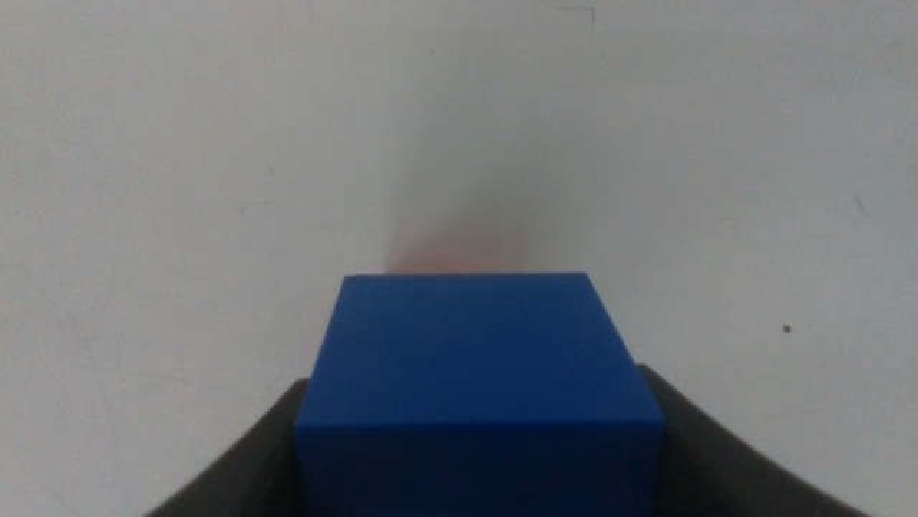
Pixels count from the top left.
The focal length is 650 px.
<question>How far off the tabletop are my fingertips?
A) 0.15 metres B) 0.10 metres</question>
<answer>A</answer>
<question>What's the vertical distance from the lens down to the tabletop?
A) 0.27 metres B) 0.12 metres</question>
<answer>A</answer>
